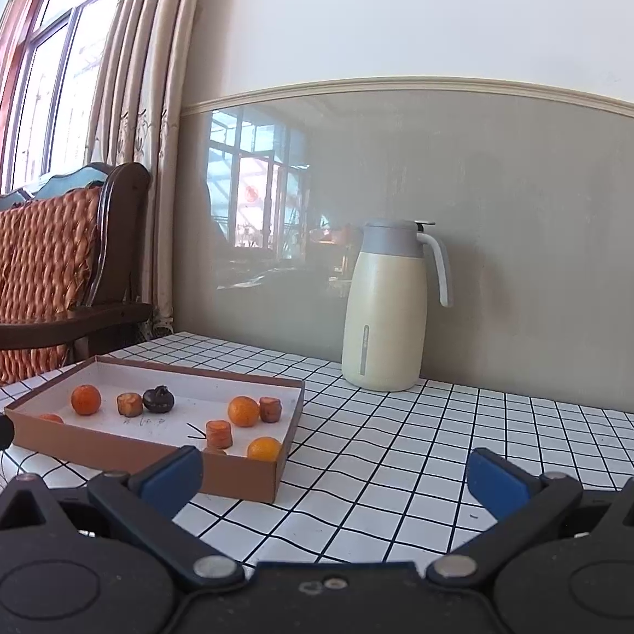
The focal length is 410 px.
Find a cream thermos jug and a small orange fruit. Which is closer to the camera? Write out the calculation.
Cream thermos jug: pixel (384, 331), depth ≈ 62.0 cm
Small orange fruit: pixel (244, 411), depth ≈ 48.0 cm
Comparison: 48.0 < 62.0
Answer: small orange fruit
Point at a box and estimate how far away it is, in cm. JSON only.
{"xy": [104, 440], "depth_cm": 34.3}
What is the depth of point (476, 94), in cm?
60.4
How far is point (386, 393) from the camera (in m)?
0.644
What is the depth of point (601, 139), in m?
0.538
